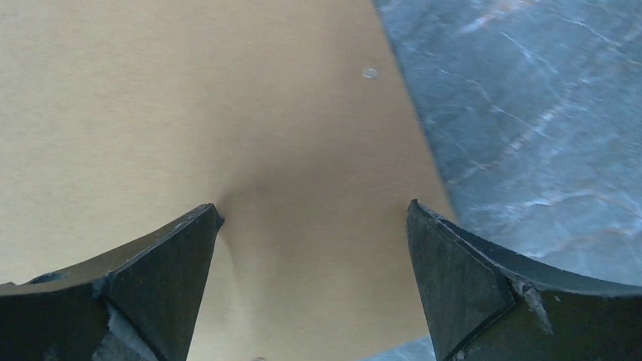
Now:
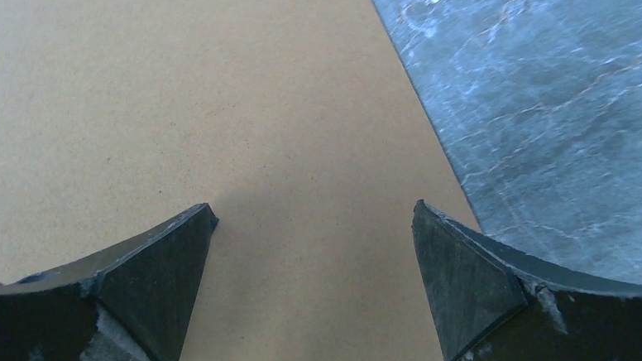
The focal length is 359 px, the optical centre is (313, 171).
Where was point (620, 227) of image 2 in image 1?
[447, 115]
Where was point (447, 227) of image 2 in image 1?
on the gripper
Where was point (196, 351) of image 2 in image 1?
hidden
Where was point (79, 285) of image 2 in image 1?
on the gripper
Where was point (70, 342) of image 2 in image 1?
on the gripper
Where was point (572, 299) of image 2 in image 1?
on the gripper
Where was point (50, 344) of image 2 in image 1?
on the gripper
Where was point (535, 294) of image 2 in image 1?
on the gripper
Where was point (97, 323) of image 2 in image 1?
on the gripper
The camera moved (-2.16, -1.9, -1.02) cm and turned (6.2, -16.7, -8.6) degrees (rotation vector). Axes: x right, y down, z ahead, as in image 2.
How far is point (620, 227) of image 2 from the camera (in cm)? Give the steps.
Match in image 1: (447, 115)
Lens distortion: small
Corrected for the turn = (447, 115) rotated by (-6.2, 16.7, 8.6) degrees = (588, 181)
Disparity in y = 181 - 227 = -46 px
Pixels from centre = 181 - 171 = 10 px
Depth = (focal length · move down - pixels from centre · move ahead) / disparity = (359 · (-1.9) - 10 · (-1.02)) / (-46) = (-682.1 - (-10.2)) / (-46) = -671.9 / (-46) = 14.6 cm
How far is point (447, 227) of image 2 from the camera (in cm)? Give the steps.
Match in image 1: it moves with the camera, so can't triangulate
Depth ≈ 11.1 cm
